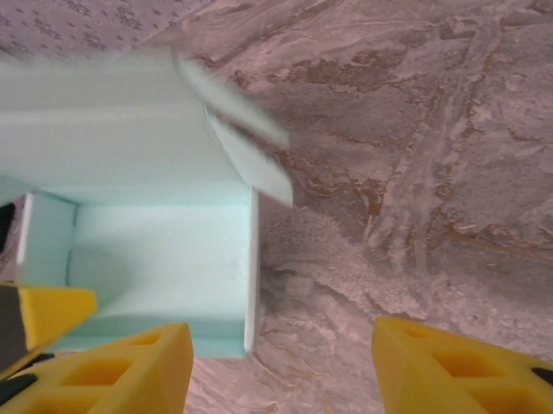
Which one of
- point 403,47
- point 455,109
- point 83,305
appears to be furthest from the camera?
point 403,47

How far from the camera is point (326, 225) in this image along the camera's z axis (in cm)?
26.7

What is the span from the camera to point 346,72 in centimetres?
30.9

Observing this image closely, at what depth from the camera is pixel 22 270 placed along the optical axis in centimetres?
21.7

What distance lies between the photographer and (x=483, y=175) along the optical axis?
0.702 ft

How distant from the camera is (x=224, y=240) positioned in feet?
0.809

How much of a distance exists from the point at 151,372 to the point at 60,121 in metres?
0.110

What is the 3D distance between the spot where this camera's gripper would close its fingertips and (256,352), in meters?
0.189

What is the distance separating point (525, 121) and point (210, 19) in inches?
17.40

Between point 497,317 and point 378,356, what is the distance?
0.136m

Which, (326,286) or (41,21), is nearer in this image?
(326,286)

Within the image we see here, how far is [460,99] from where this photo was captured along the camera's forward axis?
23.9cm

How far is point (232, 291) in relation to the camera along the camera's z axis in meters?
0.237

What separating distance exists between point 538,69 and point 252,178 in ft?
0.654

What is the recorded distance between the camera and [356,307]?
0.760 ft

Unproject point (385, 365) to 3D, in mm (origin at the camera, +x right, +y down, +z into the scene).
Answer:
(27, 40, 84)

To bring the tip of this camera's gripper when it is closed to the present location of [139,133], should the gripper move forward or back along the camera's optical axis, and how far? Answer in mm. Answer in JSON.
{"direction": "forward", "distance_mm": 47}

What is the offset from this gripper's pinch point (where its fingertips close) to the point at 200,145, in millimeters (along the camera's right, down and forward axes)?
(-36, -63, 57)

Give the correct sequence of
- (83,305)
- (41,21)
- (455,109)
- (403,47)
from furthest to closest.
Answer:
(41,21), (403,47), (455,109), (83,305)

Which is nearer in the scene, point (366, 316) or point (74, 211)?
point (366, 316)

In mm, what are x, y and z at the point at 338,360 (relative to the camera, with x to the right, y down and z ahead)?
(41, 103, 226)

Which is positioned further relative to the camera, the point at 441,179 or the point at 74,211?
the point at 74,211

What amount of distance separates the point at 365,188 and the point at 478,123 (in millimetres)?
87

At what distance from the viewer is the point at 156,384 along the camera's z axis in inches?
2.75

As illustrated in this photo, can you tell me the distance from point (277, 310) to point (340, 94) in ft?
0.644

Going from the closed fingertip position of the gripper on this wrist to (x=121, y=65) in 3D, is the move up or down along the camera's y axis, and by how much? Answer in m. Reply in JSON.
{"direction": "up", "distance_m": 0.077}

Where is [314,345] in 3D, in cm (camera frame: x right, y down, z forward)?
(2.6, 9.8, 23.9)
